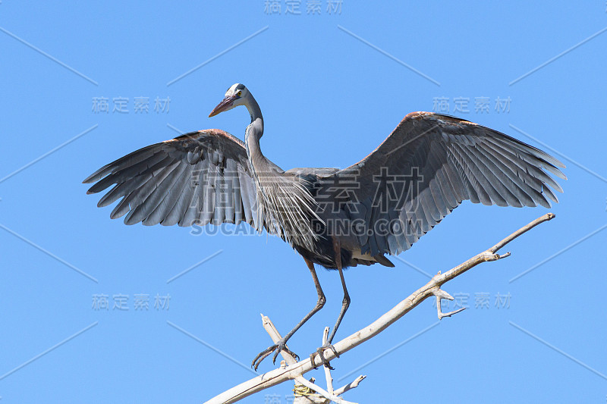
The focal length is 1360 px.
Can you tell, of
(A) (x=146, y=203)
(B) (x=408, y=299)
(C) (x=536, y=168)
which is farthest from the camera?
(A) (x=146, y=203)

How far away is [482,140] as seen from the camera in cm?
1373

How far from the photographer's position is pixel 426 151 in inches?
551

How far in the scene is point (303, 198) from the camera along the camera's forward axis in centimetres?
1387

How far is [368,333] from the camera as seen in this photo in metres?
11.5

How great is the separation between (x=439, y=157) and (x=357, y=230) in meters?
1.15

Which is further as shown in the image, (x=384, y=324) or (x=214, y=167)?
(x=214, y=167)

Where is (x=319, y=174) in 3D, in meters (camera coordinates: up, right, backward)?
(0.28, 0.16, -14.19)

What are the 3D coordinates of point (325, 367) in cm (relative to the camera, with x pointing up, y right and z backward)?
(-149, 19, -1218)

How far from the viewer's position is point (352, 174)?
45.5 feet

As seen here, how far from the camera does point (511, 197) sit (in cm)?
1373

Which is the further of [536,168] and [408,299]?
[536,168]

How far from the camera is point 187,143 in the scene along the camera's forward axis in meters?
15.7

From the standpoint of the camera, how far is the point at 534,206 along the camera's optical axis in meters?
13.6

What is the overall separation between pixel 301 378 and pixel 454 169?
307 centimetres

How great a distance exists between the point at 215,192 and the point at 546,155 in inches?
181

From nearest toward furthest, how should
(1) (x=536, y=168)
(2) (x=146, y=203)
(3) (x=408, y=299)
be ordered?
(3) (x=408, y=299) → (1) (x=536, y=168) → (2) (x=146, y=203)

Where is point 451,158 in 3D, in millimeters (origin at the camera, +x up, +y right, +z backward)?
(455, 1527, -14086)

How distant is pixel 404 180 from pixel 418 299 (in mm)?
3288

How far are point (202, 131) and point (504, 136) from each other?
3.61 metres

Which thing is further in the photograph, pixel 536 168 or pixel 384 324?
pixel 536 168

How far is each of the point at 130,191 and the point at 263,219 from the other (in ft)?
5.81

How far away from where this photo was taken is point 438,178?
14.2m
